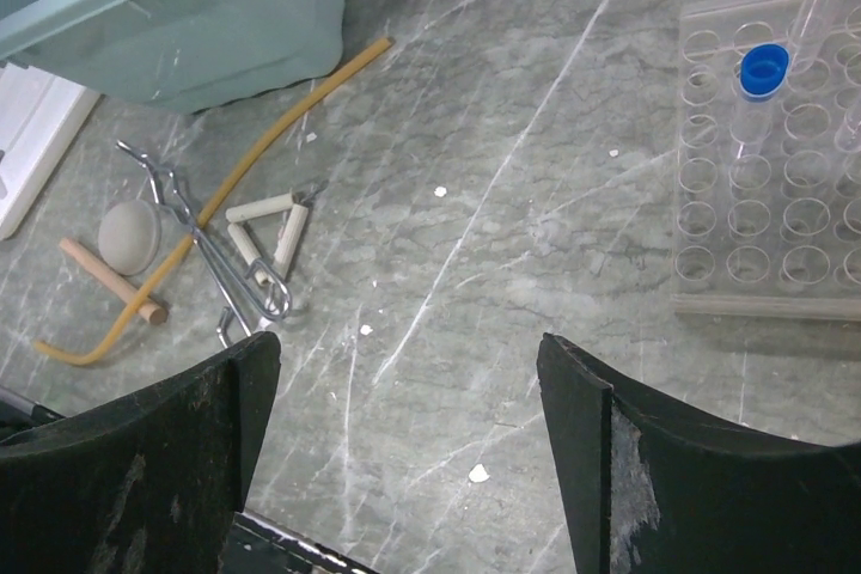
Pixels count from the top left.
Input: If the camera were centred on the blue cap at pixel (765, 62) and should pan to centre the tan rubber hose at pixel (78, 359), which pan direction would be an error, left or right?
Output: right
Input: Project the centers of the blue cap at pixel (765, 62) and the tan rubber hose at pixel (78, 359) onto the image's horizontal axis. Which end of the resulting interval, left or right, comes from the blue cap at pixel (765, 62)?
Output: right
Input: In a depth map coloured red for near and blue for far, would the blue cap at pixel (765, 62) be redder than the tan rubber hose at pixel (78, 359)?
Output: yes
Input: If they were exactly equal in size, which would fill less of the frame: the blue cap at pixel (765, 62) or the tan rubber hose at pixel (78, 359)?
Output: the tan rubber hose
